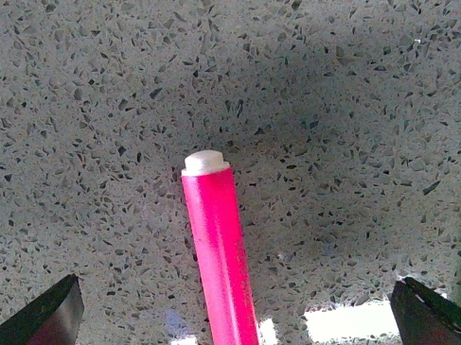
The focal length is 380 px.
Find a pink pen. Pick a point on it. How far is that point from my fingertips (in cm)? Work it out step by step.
Where the fingertips would meet: at (229, 287), depth: about 10.0 cm
Pink pen: at (209, 186), depth: about 11.2 cm
Ahead = object depth - fingertip depth = 11.2 - 10.0 = 1.2 cm
Right of the fingertips: about -0.5 cm
Down from the fingertips: about -2.7 cm
Straight-line distance = sqrt(ahead^2 + right^2 + down^2) = sqrt(1.2^2 + (-0.5)^2 + (-2.7)^2) = 3.0 cm
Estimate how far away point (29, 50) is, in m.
0.12
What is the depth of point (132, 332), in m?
0.14
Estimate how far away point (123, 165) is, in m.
0.12
